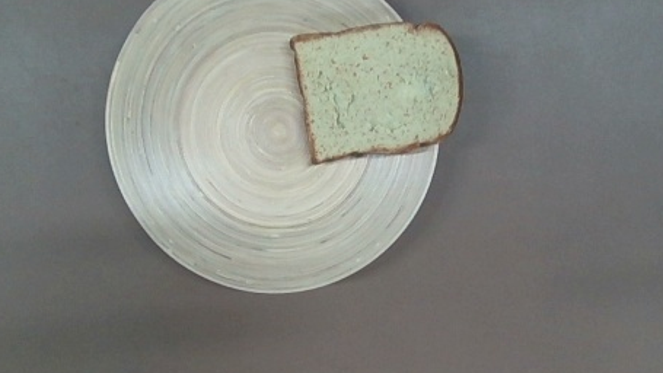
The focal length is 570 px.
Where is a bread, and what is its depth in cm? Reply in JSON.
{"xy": [379, 83], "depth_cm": 48.7}
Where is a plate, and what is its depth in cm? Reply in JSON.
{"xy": [217, 177], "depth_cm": 54.3}
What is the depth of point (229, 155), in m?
0.542
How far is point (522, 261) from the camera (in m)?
0.570
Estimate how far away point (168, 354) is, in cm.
59.5
